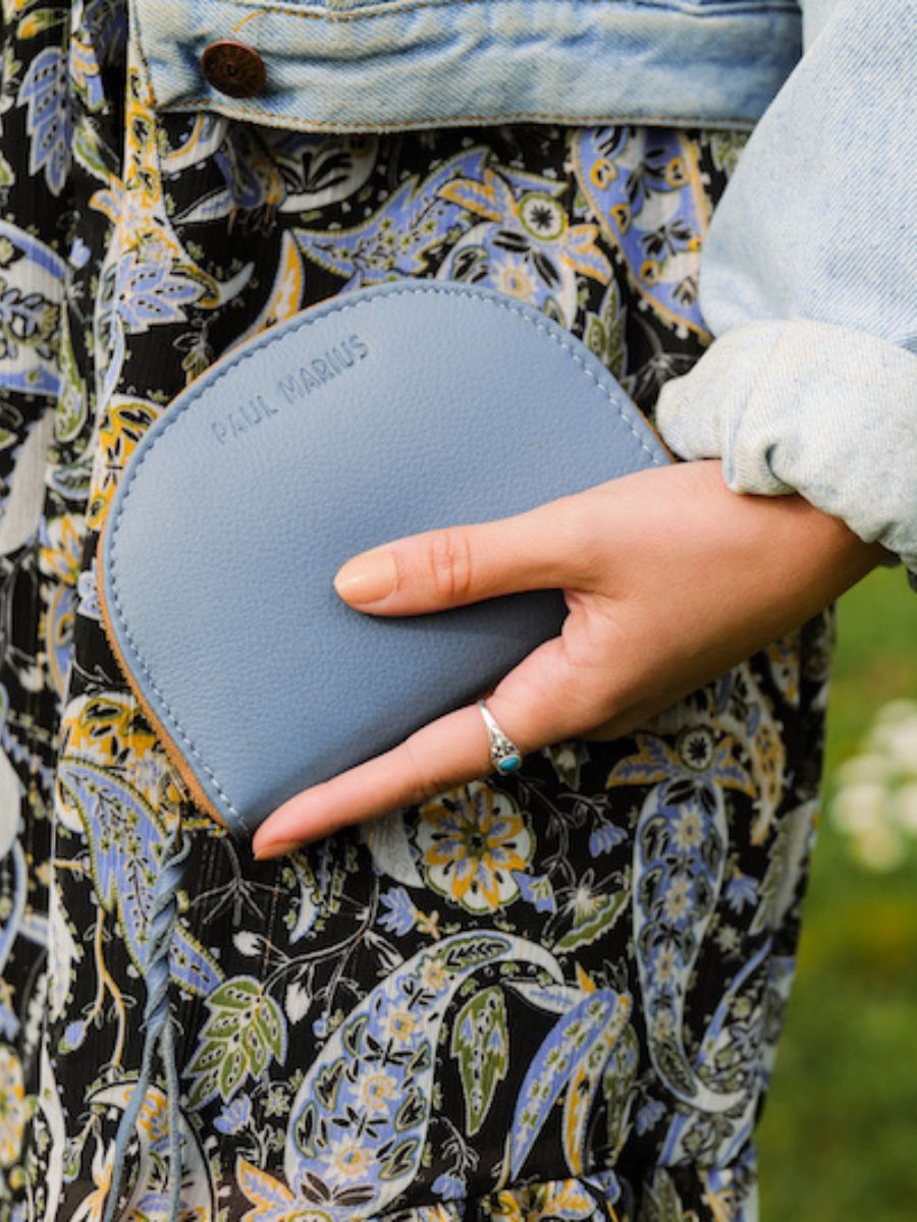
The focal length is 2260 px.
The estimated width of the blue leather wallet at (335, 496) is 14.2 centimetres.
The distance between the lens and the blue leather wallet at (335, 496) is 56.6 centimetres.
